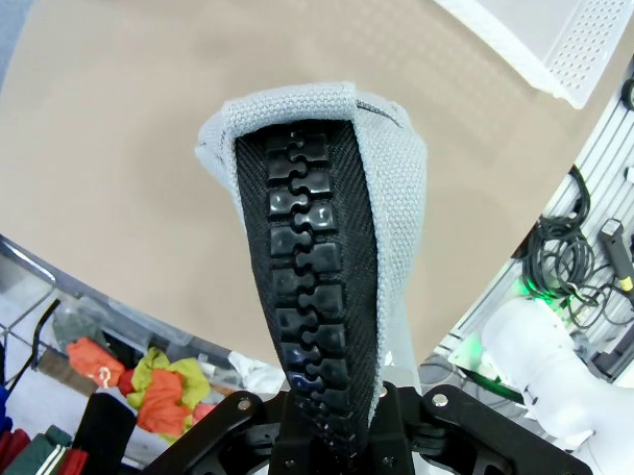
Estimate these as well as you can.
Which is farther from the spot the photo was taken from, the surface at [64, 147] or the surface at [328, 149]?
surface at [64, 147]
Which is farther from the spot the photo was taken from, the surface at [586, 39] or the pouch at [316, 248]?
surface at [586, 39]
Which is farther from the spot the photo was taken from, the surface at [234, 48] or the surface at [3, 231]?
surface at [3, 231]
Which is farther from the spot the photo was taken from, the surface at [6, 310] or the surface at [228, 3]?
surface at [6, 310]
Please compute the straight-line distance between the pouch at [316, 248] and the surface at [234, 48]. In inches, please. A rough figure will do. Just the number.
11
Please determine how far apart the surface at [64, 147] and the surface at [328, 149] are. In inches, please. A rough figure will do. Just the number.
14
